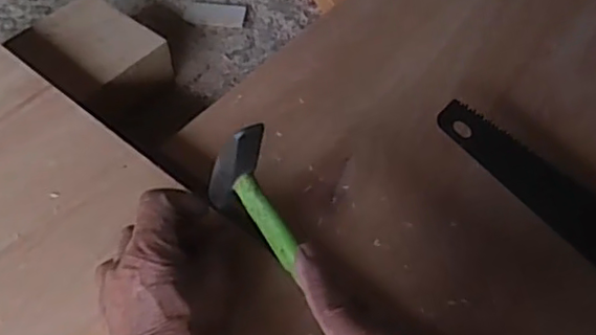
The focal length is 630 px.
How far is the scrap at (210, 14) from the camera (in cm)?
75.2
